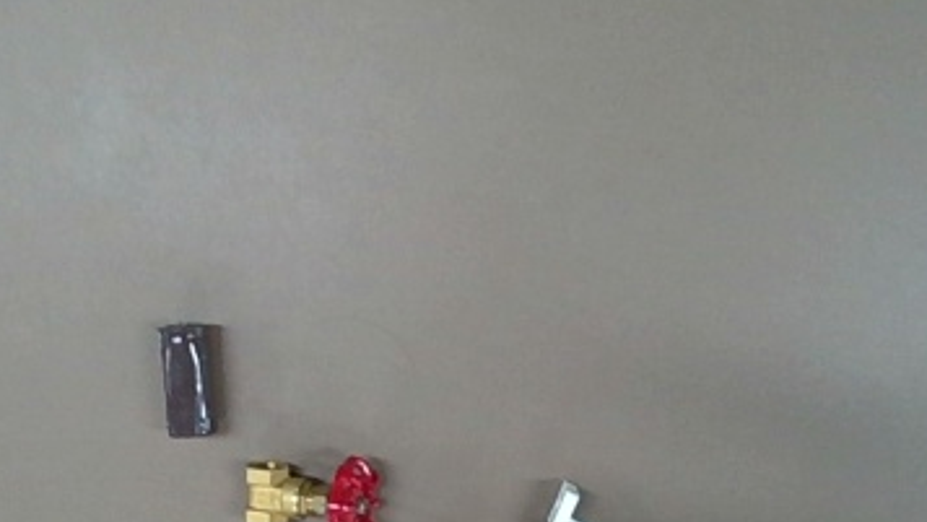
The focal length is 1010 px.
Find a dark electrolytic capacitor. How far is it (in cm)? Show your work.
Position in the image: (188, 341)
Edges: (188, 323), (188, 437)
Apparent size = 437 - 323 = 114 px
Real size ≈ 6.3 cm
Depth = focal length * real size / apparent size = 1010 * 6.3 / 114 = 55.8 cm
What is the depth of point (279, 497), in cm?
55.3
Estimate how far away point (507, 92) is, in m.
0.54
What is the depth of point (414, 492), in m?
0.57
